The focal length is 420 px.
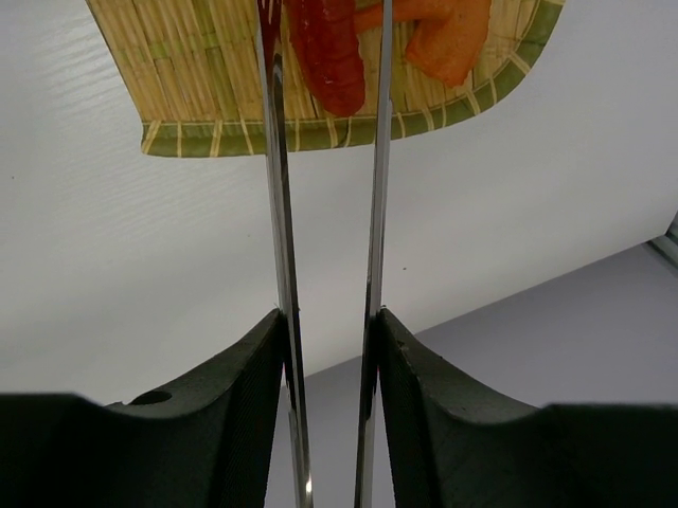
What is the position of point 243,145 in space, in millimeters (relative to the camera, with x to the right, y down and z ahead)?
(-47, -55, 204)

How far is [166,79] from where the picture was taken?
0.180 meters

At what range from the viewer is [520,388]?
43.0 cm

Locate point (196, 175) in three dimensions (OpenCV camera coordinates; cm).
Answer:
(-8.3, -4.8, 24.2)

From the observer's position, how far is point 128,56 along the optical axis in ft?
0.556

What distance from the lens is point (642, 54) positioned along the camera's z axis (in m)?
0.270

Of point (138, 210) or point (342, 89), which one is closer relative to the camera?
point (342, 89)

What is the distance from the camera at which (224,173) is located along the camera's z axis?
0.806 ft

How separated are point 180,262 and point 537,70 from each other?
0.866ft

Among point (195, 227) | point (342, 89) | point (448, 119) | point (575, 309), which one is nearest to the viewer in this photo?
point (342, 89)

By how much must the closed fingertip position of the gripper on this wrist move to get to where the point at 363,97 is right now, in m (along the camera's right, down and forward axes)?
(0.016, -0.098, 0.053)

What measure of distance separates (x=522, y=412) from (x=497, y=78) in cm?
20.2

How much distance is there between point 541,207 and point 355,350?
22.7 cm

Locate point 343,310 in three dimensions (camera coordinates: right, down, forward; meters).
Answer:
(0.005, 0.048, 0.380)

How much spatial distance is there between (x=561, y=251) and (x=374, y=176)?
249 millimetres

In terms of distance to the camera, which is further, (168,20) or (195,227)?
(195,227)

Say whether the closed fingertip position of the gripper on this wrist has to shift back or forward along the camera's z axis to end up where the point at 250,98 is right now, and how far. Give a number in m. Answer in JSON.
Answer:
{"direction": "forward", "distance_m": 0.049}

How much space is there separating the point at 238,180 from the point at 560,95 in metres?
0.219

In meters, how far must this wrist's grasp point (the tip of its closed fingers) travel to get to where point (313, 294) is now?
0.203

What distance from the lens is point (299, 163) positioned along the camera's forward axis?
25.5 centimetres

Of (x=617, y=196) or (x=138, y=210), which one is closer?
(x=138, y=210)

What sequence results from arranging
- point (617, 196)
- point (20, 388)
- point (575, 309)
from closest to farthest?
point (20, 388) → point (617, 196) → point (575, 309)

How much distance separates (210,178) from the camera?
0.807 feet

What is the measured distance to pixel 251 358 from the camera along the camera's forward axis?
0.097 m

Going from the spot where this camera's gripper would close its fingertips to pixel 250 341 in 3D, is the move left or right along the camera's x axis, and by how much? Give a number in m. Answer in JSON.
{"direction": "left", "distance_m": 0.020}

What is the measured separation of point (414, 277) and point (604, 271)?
10.34 inches

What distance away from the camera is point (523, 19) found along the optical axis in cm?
20.4
